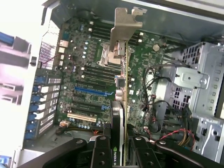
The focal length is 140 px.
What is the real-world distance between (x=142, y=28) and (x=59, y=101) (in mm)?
328

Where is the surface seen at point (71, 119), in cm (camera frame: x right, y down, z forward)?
(-11.9, 10.0, 41.0)

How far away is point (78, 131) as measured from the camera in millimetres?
403

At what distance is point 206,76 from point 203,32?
0.363ft

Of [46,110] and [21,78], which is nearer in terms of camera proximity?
[46,110]

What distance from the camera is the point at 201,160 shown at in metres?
0.078

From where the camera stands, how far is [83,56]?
401 millimetres

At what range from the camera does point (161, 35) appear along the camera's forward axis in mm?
410

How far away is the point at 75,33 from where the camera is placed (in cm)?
40.7

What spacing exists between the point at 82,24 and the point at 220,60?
0.380 m

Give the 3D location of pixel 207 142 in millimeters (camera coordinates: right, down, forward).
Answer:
(225, 133, 320)

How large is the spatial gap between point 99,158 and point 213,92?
0.377 m

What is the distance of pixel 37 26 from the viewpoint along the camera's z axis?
27.1 centimetres

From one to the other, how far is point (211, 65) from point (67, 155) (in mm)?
390

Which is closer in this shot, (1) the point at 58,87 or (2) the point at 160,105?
(1) the point at 58,87

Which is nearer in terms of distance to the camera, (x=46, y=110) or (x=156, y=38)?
(x=46, y=110)

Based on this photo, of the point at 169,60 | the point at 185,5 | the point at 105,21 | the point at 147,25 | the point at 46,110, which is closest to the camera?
the point at 185,5

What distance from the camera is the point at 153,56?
41.6cm

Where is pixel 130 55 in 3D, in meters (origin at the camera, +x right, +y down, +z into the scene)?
(0.057, -0.090, 0.413)

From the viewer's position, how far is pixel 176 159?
0.284 ft

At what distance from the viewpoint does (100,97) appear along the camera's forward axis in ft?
1.362

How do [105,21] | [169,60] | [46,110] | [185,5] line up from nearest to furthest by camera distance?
[185,5] < [46,110] < [105,21] < [169,60]

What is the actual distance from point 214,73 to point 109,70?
274 mm
